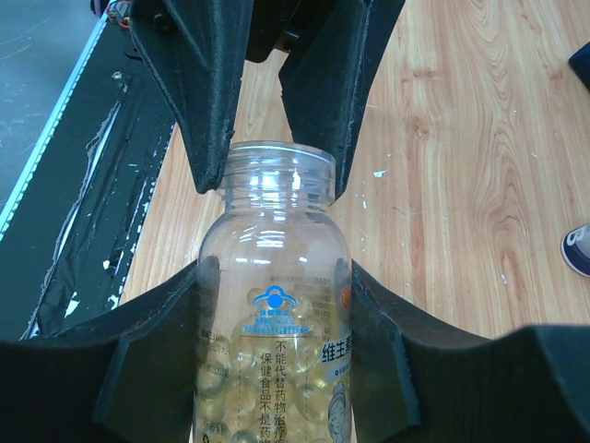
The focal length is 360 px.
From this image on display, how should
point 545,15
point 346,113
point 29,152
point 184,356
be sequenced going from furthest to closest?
point 545,15, point 29,152, point 346,113, point 184,356

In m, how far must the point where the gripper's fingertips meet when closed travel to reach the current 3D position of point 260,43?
0.097

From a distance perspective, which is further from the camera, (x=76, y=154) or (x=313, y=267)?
(x=76, y=154)

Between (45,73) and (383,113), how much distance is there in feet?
1.258

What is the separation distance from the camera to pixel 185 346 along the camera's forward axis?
10.6cm

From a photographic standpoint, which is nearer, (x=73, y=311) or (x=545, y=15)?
(x=73, y=311)

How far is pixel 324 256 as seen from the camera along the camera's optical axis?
10.1cm

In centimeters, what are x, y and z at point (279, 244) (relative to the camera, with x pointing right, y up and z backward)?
(-0.3, -0.7, -9.8)

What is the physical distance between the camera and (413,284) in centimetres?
33.7

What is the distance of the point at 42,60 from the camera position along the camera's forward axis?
0.401 m

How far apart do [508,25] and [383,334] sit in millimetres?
595

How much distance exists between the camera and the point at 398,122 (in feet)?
1.360

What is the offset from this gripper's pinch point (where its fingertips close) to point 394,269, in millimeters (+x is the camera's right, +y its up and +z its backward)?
(103, -28, -192)

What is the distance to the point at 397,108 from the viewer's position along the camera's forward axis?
423mm

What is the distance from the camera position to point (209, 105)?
10.5 cm

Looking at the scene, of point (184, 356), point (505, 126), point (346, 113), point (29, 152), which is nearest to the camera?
point (184, 356)

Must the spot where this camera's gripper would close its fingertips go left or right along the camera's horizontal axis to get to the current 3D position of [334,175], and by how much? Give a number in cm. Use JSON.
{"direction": "right", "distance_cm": 2.0}

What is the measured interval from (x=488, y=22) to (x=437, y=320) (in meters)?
0.571

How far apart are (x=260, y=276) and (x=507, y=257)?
1.127 ft

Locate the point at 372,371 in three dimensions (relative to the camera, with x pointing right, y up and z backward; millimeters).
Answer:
(19, -37, -86)

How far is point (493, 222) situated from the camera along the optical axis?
37.0 cm

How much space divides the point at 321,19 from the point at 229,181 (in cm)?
8.1

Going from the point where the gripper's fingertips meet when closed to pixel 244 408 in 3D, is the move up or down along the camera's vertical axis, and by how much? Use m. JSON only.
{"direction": "down", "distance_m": 0.029}

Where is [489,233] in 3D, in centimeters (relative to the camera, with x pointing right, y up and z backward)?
(20.2, -1.5, -36.5)

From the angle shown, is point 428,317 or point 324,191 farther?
point 324,191

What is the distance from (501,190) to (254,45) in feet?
1.110

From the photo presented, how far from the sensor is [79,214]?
33.5cm
